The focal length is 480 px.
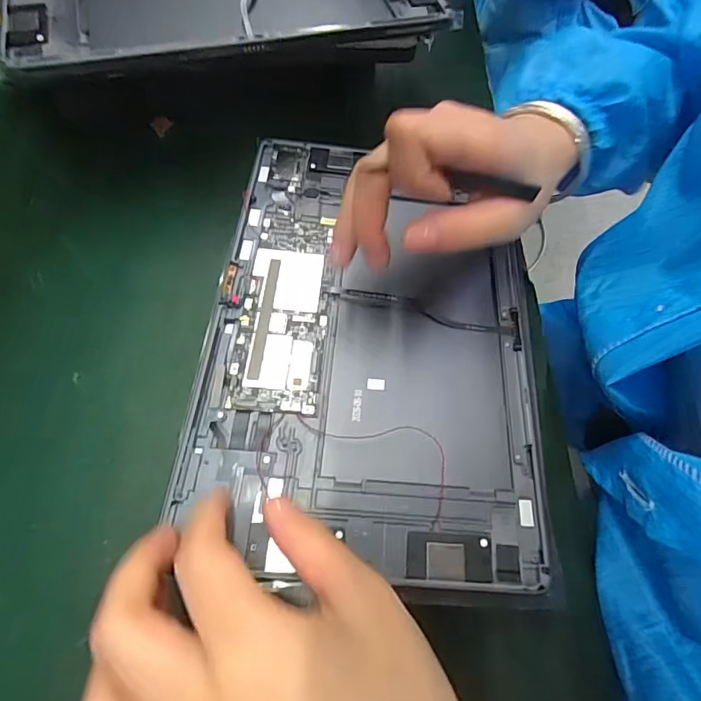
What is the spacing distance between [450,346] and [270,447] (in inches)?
4.35

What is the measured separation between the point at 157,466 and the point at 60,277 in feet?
0.450

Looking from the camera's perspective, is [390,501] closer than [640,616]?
Yes

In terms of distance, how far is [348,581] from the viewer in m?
0.177

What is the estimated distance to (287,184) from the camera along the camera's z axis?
30.6cm

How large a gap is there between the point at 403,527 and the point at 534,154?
0.184 meters

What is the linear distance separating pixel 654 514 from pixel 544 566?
5.4cm

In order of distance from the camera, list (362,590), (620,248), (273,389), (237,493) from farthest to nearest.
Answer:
(620,248) > (273,389) > (237,493) > (362,590)

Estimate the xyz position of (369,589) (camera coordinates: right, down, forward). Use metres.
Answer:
(0.007, 0.081, 0.175)

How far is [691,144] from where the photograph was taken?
227 millimetres

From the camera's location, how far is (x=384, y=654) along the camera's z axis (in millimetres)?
155

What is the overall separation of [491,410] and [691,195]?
15.2cm

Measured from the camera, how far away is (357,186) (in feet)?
0.668

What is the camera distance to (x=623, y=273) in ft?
0.881

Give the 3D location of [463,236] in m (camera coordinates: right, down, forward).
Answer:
(0.051, -0.052, 0.211)

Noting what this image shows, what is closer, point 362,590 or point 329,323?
point 362,590

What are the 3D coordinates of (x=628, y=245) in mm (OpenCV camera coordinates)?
(162, -61, 268)

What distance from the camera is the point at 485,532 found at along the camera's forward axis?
0.221 meters

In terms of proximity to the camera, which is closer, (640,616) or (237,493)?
(237,493)

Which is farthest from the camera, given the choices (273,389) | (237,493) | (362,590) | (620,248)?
(620,248)

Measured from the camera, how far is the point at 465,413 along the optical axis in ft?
0.862

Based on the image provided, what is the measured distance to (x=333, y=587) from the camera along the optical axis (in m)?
0.175

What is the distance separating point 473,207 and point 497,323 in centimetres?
8.2
